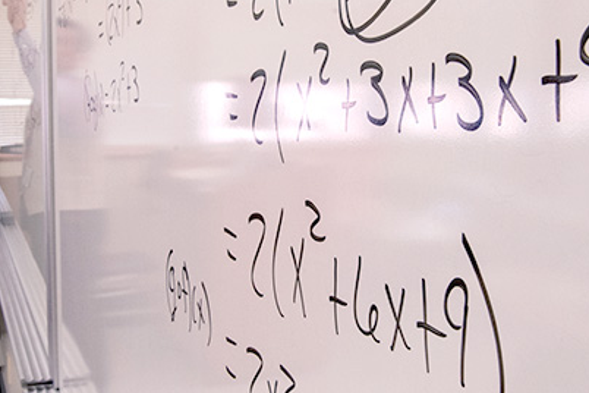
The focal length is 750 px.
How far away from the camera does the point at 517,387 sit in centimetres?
23

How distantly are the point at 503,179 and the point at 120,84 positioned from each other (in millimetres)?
557

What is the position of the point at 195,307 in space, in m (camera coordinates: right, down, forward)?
(-0.07, 0.08, 0.53)

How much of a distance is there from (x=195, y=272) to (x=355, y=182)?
0.24 metres

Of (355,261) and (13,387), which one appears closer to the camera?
(355,261)

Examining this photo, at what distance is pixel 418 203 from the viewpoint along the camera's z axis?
0.27 metres

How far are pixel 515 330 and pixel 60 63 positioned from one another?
0.96 meters

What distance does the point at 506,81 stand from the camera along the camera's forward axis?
229 mm

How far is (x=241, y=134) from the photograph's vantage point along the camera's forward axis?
0.44 metres

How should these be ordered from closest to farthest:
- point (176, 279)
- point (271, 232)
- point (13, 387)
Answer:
point (271, 232) < point (176, 279) < point (13, 387)

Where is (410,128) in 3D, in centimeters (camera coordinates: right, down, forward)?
(4, -3, 28)

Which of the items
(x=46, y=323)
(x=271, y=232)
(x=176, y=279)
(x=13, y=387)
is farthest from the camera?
(x=13, y=387)

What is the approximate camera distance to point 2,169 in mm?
2519

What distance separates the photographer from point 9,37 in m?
1.95

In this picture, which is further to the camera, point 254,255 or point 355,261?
point 254,255

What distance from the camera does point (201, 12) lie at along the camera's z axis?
0.51 meters

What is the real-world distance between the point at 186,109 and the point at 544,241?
1.19 ft

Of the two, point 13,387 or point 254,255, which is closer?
point 254,255

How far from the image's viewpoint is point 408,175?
11.0 inches

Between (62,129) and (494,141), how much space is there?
940 mm

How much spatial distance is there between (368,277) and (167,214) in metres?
0.31

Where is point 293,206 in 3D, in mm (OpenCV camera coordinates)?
(0, 5, 377)

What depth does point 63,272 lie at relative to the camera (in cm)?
111
